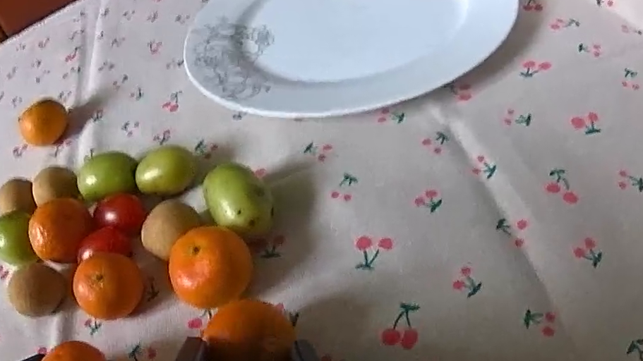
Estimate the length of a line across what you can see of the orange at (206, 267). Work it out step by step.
Actual size ≈ 3.2 cm
Opposite edges: (169, 267), (252, 267)
Size in pixels = 252 − 169 = 83 px
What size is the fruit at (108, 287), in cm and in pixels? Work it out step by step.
Actual size ≈ 2.8 cm
Opposite edges: (108, 253), (108, 319)
Size in pixels = 319 − 253 = 66 px
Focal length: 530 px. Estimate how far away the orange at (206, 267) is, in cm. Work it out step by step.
Distance = focal length × actual size ÷ size in pixels = 530 × 3.2 ÷ 83 = 20.4 cm
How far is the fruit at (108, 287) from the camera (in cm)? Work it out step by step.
Distance = focal length × actual size ÷ size in pixels = 530 × 2.8 ÷ 66 = 22.5 cm
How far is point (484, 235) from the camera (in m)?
0.18
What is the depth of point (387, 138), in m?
0.23
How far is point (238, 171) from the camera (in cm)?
21.7
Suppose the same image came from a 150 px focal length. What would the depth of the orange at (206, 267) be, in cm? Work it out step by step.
Distance = focal length × actual size ÷ size in pixels = 150 × 3.2 ÷ 83 = 5.8 cm
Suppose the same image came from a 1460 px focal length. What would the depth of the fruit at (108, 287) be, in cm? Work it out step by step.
Distance = focal length × actual size ÷ size in pixels = 1460 × 2.8 ÷ 66 = 61.9 cm
